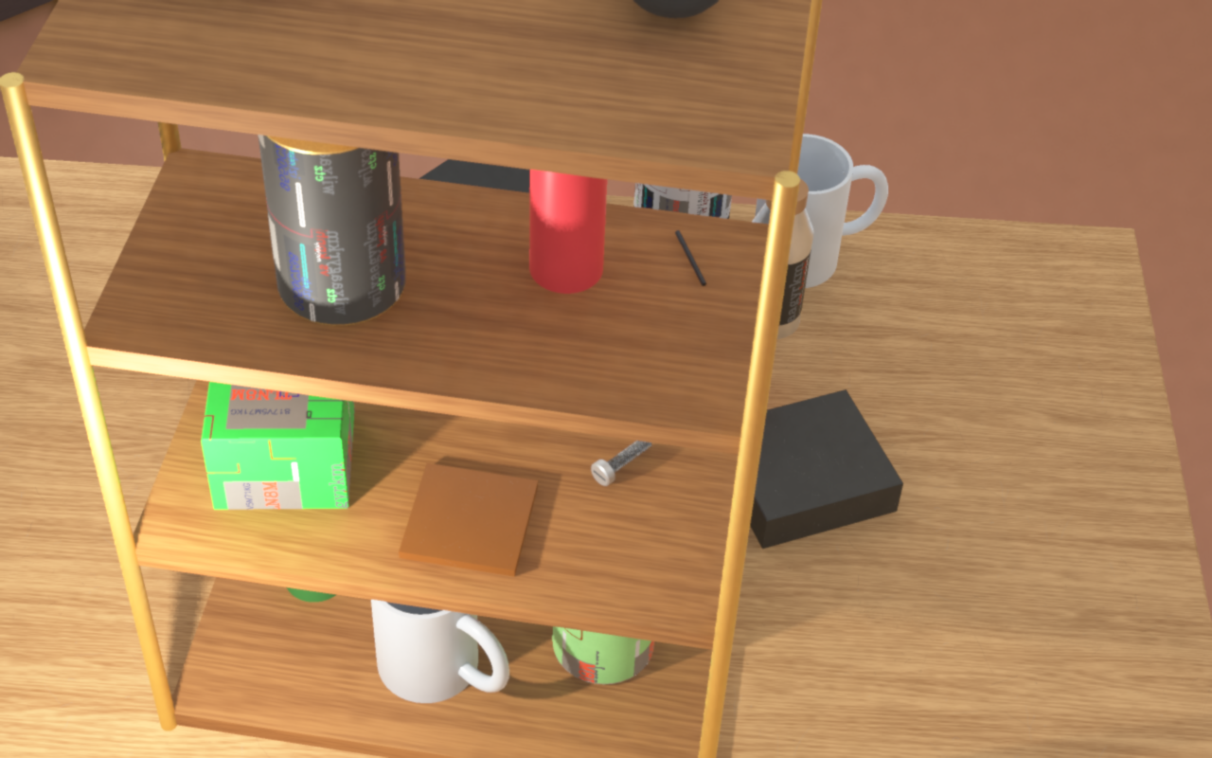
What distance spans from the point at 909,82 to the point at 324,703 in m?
1.749

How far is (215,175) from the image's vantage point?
1039mm

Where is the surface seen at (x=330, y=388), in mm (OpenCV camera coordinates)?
(-137, 4, 943)

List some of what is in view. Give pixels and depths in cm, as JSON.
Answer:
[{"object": "box", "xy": [276, 448], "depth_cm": 105.5}, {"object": "bolt", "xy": [610, 467], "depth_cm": 110.6}]

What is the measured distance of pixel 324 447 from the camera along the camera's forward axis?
1.056 metres

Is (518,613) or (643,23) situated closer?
(643,23)

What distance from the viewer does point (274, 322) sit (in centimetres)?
96.4

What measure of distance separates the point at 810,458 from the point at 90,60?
0.646 metres

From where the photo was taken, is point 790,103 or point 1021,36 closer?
point 790,103

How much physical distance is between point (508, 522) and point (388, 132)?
0.333 metres

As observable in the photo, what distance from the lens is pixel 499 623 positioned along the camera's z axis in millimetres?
1249

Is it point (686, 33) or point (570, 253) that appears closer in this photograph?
point (686, 33)

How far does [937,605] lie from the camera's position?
4.223 ft

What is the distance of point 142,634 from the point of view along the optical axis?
1122 mm

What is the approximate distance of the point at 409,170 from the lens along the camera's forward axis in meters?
2.549

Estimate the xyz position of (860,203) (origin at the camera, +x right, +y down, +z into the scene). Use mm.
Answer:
(340, -235, 2536)

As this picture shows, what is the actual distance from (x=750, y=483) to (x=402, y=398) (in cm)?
17.7

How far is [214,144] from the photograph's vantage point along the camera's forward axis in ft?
8.435
